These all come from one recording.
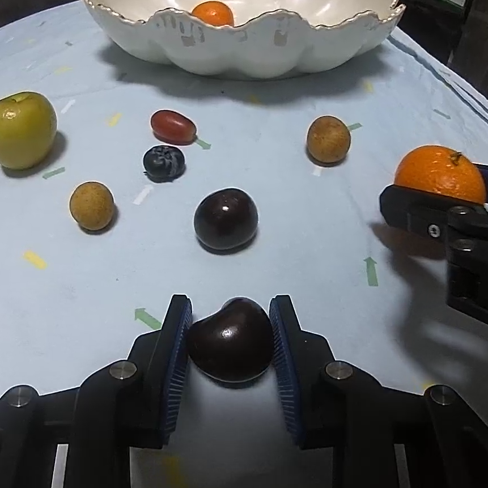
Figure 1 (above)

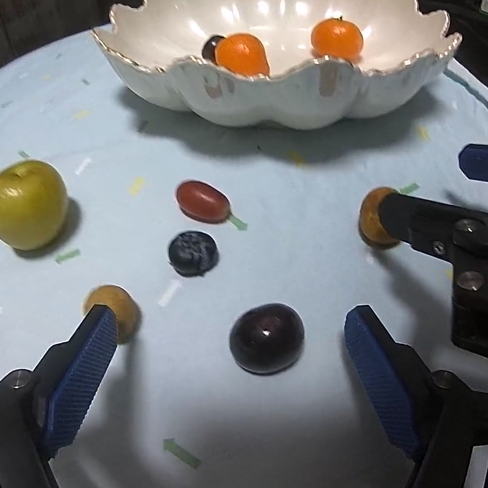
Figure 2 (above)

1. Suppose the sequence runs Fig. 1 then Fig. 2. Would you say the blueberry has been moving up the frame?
no
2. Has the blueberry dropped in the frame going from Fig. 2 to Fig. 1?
no
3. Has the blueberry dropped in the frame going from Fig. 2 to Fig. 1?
no
